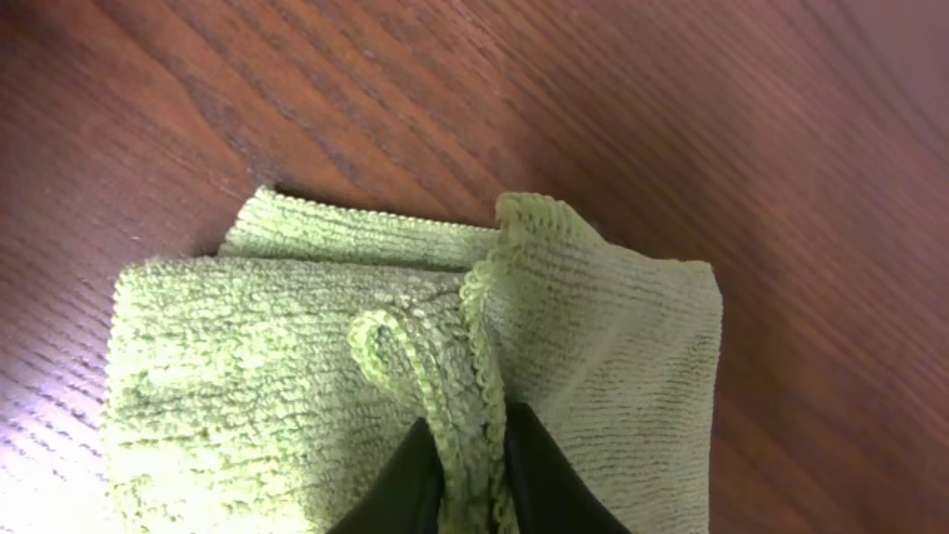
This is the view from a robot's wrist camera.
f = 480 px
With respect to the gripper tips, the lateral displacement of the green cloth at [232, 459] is 52mm left.
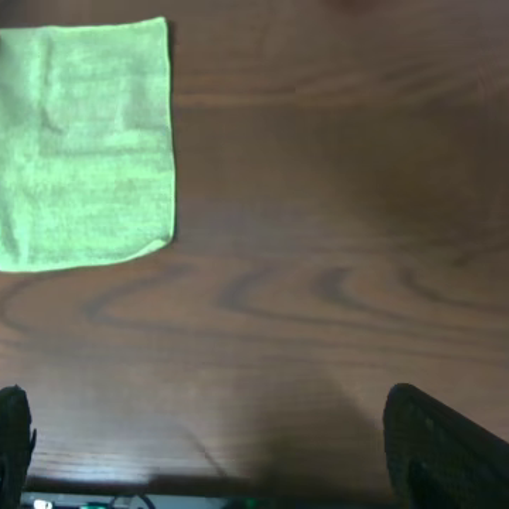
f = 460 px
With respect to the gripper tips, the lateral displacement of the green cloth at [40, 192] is 176mm left.
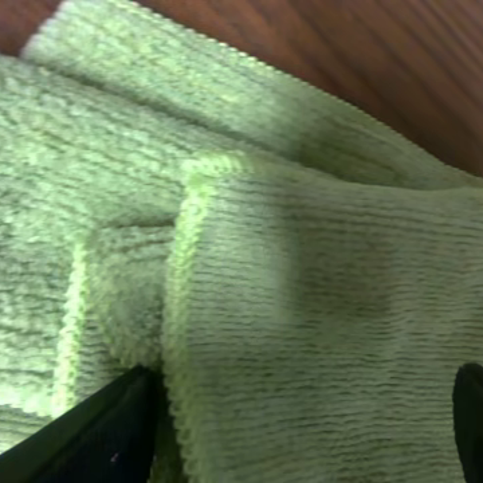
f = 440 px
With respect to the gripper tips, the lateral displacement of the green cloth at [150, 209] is 36mm left.
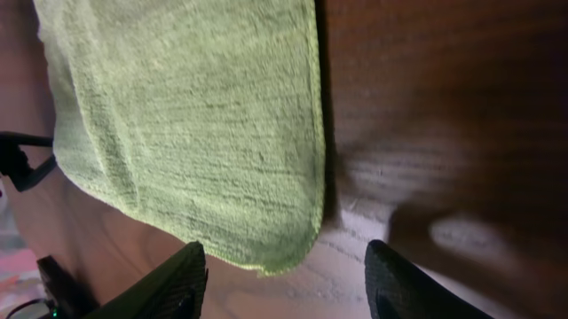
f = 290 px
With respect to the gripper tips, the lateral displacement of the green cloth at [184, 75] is 47mm left.
